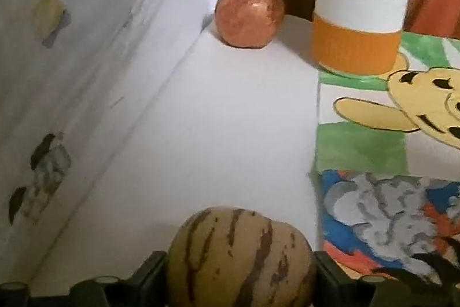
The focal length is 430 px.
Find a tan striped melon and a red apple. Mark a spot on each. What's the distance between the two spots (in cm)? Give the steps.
Tan striped melon: at (239, 268), depth ~ 12.1 cm
Red apple: at (249, 10), depth ~ 36.1 cm
Offset in the image plane ~ 16.0 cm
Depth offset = 36.1 - 12.1 = 24.0 cm
Distance = sqrt(offset in the image plane**2 + depth offset**2) = sqrt(16.0**2 + 24.0**2) = 28.8 cm
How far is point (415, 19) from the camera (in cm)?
62.8
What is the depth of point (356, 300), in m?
0.10
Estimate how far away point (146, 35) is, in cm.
27.8
